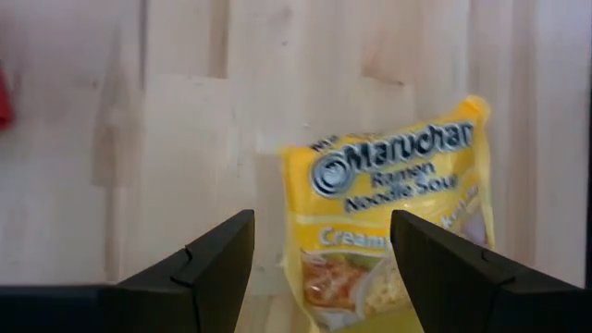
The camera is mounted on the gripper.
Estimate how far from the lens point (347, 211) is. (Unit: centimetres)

Approximately 15.3 cm

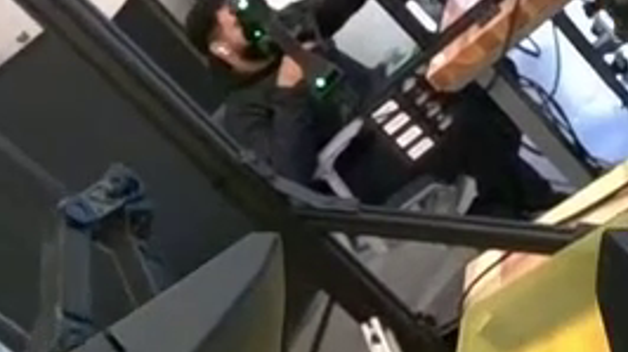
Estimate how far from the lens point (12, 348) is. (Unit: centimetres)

Approximately 282.8 cm

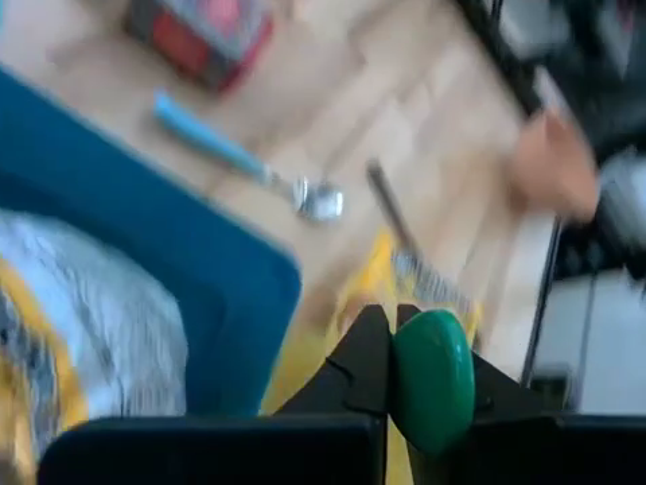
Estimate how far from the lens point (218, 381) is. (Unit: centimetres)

Approximately 25.2 cm

